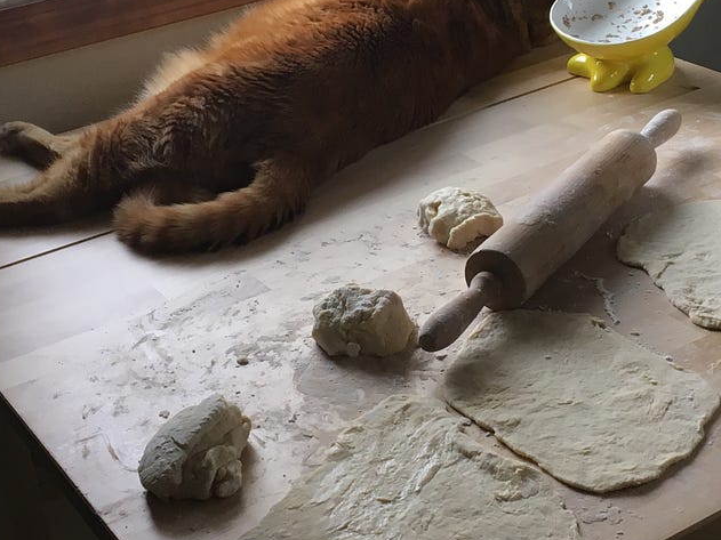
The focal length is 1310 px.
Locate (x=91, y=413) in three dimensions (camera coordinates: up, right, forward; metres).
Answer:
(-0.11, -0.21, 1.07)

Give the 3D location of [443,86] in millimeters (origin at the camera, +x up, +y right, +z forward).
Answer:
(214, 97, 1519)

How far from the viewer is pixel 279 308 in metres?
1.18

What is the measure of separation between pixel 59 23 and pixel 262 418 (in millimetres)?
699

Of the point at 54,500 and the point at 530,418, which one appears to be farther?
the point at 54,500

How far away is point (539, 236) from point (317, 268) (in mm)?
229

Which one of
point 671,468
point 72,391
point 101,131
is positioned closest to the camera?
point 671,468

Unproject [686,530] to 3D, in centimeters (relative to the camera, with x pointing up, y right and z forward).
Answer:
(-17, 22, 87)

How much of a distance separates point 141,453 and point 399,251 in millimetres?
350

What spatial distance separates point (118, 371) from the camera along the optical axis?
3.68 ft

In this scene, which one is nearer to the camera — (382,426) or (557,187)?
(382,426)

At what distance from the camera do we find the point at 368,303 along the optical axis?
3.52 ft

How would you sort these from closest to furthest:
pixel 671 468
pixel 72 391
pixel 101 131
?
pixel 671 468 < pixel 72 391 < pixel 101 131

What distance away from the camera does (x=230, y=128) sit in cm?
138

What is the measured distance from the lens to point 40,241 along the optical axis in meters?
1.36

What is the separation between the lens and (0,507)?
54.0 inches

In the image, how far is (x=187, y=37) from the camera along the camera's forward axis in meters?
1.63

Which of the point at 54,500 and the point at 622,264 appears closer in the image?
the point at 622,264

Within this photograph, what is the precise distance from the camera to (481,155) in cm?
142

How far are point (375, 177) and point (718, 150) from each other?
1.20 ft

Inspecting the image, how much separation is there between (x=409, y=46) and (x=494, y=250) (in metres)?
0.45

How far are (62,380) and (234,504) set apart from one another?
0.24 m

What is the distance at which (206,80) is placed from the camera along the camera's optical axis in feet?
4.62
